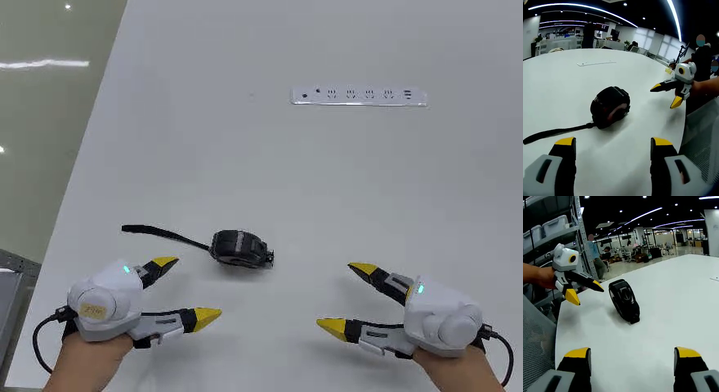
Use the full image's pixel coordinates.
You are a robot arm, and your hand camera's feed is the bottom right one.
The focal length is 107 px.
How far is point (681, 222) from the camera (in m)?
4.721
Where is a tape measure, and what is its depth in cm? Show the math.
Location: (624, 301)
Endpoints: (616, 280), (633, 323)
Size in pixels = sqrt((633 - 616)^2 + (323 - 280)^2) = 46 px
True size ≈ 10.8 cm
Depth = focal length * true size / size in pixels = 107 * 10.8 / 46 = 25.1 cm
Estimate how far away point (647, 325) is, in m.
0.224
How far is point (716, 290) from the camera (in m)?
0.273
